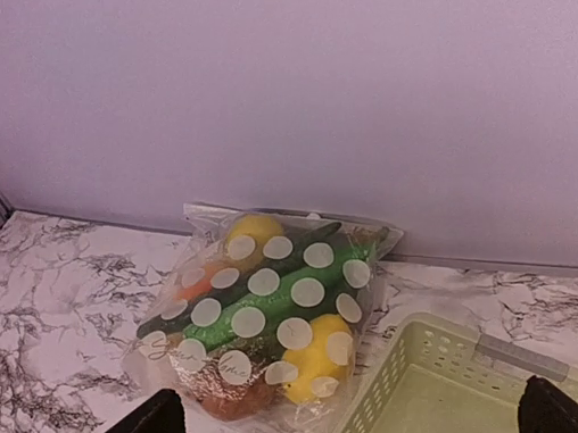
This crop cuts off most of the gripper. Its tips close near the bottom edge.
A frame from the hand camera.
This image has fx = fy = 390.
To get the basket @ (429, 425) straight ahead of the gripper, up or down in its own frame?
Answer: down
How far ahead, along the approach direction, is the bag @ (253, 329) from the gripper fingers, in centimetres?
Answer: 18.0 centimetres
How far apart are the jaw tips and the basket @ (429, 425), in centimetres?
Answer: 27.6 centimetres
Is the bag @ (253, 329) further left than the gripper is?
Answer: yes
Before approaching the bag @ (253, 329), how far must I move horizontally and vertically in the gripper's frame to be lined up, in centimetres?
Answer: 7.8 centimetres to the left and 13.6 centimetres down
